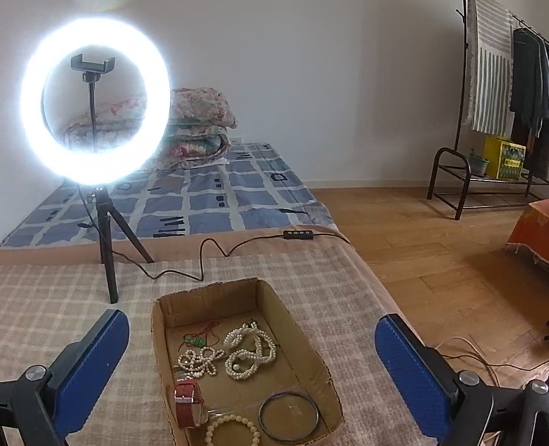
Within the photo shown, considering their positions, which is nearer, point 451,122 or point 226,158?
point 226,158

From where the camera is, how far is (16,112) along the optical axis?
674mm

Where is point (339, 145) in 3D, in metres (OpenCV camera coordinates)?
(0.419, -0.488, 1.825)

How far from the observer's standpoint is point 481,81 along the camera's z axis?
1.353 metres

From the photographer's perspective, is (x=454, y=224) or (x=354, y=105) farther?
(x=354, y=105)

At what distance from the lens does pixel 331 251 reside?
0.628 m

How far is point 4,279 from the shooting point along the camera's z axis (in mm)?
449

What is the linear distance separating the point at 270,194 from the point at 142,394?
2.464 feet

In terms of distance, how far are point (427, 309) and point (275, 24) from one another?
1.584 metres

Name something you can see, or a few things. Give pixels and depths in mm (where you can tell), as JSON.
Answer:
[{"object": "bed", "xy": [199, 193], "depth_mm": 960}, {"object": "checked cloth", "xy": [29, 324], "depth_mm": 367}, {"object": "lit ring light", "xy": [96, 101]}, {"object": "cream bead bracelet", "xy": [233, 433]}, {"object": "clothes rack", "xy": [504, 92]}, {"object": "dark bangle", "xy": [289, 416]}]

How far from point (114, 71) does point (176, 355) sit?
1609mm

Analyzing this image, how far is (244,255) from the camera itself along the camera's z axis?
612 millimetres

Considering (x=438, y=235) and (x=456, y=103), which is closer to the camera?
(x=438, y=235)

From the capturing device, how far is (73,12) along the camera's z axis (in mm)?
942

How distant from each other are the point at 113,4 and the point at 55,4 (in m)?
0.482

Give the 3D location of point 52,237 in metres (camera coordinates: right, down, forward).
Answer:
(-0.609, 0.039, 0.656)

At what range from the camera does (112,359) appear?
0.282 feet

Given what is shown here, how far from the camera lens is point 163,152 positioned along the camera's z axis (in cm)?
115.1
